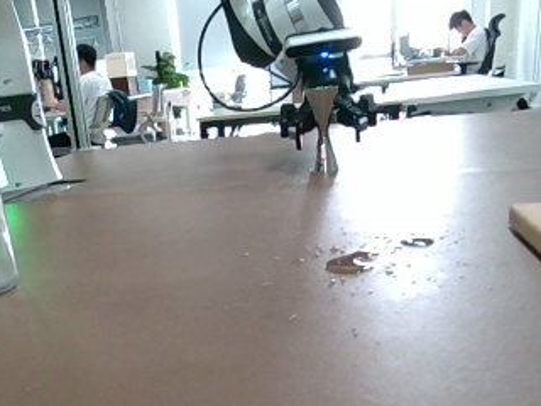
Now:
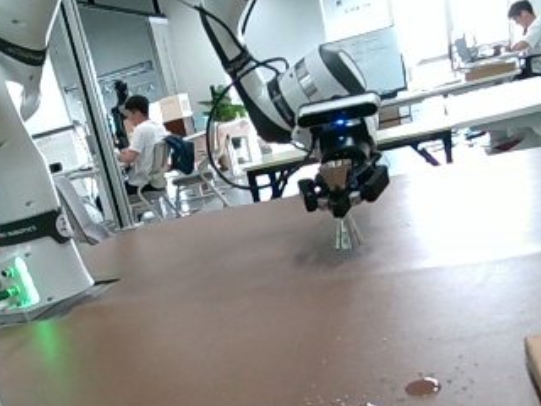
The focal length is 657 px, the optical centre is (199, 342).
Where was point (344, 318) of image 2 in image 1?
[327, 204]
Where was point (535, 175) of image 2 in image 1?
[490, 128]
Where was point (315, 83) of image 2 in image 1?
[301, 10]
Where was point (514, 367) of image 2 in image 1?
[498, 231]
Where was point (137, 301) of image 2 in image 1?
[110, 193]
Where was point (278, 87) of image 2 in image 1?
[263, 8]
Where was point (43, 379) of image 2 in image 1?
[23, 237]
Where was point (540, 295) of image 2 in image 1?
[511, 193]
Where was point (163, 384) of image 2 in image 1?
[155, 239]
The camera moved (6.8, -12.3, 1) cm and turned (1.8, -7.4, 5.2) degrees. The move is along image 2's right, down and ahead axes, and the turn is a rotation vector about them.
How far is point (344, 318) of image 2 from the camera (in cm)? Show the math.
Match in image 1: (327, 204)
Lens distortion: small
Corrected for the turn = (327, 204) rotated by (-1.8, 7.4, -5.2) degrees = (404, 206)
Parallax in y = 206 - 318 = -112 px
Pixels from centre = 206 - 342 = -136 px
Depth = (focal length * move down - pixels from centre * move ahead) / parallax = (657 * (-12.3) - (-136) * 1) / (-112) = (-8081.1 - (-136)) / (-112) = -7945.1 / (-112) = 70.9 cm
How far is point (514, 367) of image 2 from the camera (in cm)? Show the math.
Match in image 1: (498, 231)
Lens distortion: small
Corrected for the turn = (498, 231) rotated by (-1.8, 7.4, -5.2) degrees = (594, 213)
Parallax in y = 213 - 367 = -154 px
Pixels from centre = 213 - 342 = -129 px
Depth = (focal length * move down - pixels from centre * move ahead) / parallax = (657 * (-12.3) - (-129) * 1) / (-154) = (-8081.1 - (-129)) / (-154) = -7952.1 / (-154) = 51.6 cm
